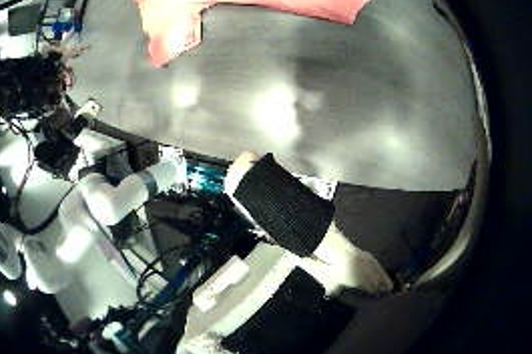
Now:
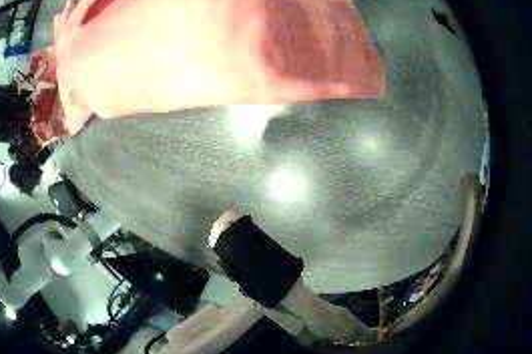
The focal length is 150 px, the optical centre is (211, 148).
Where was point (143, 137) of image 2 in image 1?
[264, 43]
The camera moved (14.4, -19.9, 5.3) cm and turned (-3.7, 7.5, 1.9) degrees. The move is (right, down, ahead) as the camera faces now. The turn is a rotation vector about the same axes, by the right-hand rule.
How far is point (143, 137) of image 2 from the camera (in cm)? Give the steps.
In image 1: (264, 43)
Lens distortion: too large to triangulate
Estimated depth ≈ 17.8 cm
